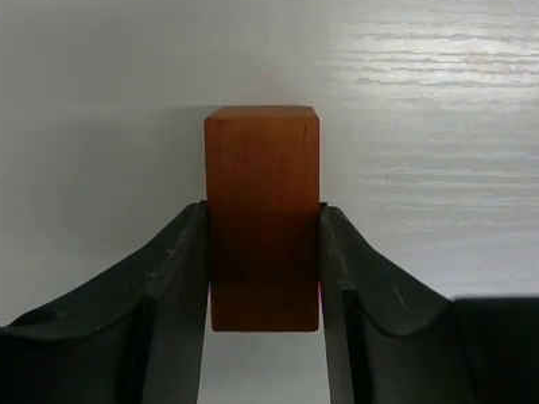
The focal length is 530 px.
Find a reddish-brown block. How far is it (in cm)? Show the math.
Location: (260, 148)
Edge pixels: (210, 218), (317, 218)
Size in the image = 317 − 210 = 107 px
Physical size ≈ 2.8 cm
Distance from the camera = focal length × physical size / size in the image = 530 × 2.8 / 107 = 13.9 cm
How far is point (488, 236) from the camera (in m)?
0.175
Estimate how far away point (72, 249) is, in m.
0.177
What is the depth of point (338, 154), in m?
0.171
